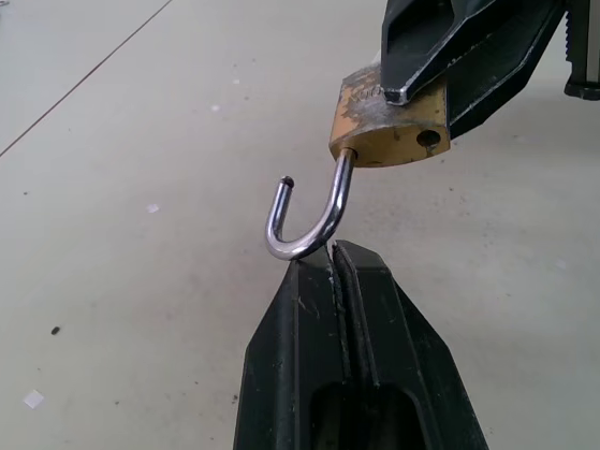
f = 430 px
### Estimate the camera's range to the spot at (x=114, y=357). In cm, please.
16 cm

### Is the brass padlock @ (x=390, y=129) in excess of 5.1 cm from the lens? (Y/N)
Y

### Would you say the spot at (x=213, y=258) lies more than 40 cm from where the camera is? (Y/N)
N

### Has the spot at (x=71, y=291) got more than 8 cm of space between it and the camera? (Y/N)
Y

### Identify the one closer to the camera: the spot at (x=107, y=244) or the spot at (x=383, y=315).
The spot at (x=383, y=315)

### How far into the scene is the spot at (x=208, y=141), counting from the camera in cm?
25 cm

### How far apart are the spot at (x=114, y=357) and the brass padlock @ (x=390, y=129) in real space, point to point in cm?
13 cm

